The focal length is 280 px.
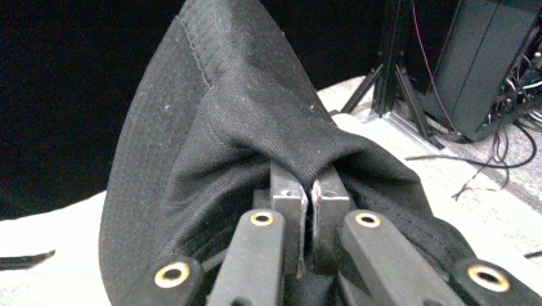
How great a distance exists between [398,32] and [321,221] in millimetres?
1336

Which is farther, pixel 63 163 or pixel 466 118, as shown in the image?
pixel 466 118

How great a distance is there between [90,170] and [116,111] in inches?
12.20

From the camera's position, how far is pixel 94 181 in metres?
1.195

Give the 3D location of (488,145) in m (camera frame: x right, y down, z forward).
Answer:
(0.996, -0.032, 1.274)

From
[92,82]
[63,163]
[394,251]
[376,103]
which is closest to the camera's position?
[394,251]

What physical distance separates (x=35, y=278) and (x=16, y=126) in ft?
2.152

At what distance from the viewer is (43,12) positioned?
30.26 inches

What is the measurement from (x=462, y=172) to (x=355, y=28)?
0.784 m

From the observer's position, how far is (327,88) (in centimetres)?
142.5

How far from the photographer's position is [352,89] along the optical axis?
1501mm

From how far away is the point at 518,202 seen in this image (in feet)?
3.557

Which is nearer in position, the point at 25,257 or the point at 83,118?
the point at 83,118

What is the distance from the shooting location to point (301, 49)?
1.210m

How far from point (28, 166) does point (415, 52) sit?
1648 millimetres

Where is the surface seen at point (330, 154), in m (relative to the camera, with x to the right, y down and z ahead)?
(0.018, 0.001, 0.085)

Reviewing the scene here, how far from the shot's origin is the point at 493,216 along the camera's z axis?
1.066 m

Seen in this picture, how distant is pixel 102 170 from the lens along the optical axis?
1.175 metres

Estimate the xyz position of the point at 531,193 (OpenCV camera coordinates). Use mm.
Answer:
(1026, 160, 1101)

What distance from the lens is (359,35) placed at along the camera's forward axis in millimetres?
1275

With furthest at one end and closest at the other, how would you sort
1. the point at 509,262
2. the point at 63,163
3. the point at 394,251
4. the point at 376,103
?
the point at 376,103, the point at 63,163, the point at 509,262, the point at 394,251

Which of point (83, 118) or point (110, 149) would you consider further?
point (110, 149)

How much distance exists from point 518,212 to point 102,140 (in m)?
1.624
